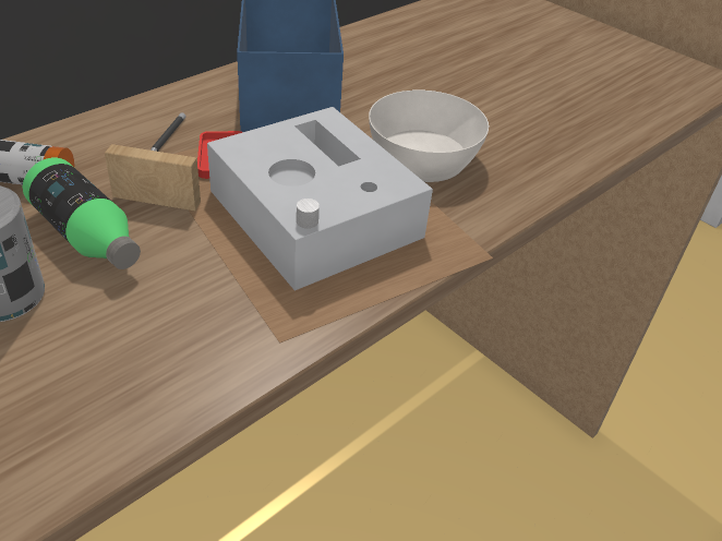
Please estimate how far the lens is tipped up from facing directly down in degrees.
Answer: 48°
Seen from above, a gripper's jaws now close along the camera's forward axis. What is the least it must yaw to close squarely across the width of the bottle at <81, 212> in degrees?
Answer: 45°
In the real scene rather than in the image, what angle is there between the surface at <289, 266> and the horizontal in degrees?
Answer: 90°
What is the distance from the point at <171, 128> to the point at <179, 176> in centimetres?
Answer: 16.6 centimeters
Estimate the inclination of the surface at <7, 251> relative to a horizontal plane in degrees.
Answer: 90°
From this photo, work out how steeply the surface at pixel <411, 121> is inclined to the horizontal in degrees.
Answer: 64°
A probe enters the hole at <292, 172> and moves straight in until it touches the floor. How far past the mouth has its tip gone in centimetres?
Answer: 1.1 centimeters
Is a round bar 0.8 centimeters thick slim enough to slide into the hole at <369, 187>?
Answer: yes
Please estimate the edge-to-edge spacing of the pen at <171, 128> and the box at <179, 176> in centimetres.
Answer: 6.5 centimeters
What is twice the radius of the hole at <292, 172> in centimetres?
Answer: 4.9 centimeters
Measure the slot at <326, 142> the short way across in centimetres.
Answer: 2.9 centimeters
